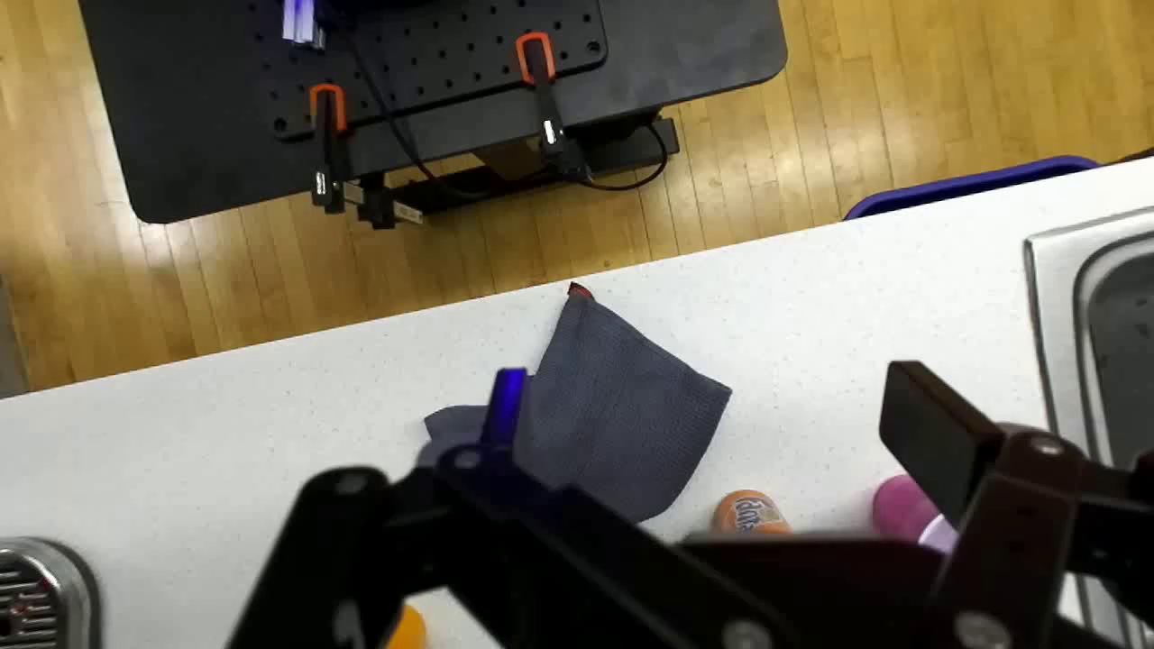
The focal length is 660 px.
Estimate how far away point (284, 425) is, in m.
0.594
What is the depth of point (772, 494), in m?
0.581
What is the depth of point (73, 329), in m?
1.578
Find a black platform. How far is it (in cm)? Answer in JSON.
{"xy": [435, 114], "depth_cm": 55.3}
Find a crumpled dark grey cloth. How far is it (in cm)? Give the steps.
Pixel: (622, 405)
Opposite edges: (536, 375), (703, 453)
Apparent size = √((703 - 536)² + (453 - 375)²) = 184 px
True size ≈ 15.4 cm
Depth = focal length · true size / apparent size = 660 · 15.4 / 184 = 55.2 cm
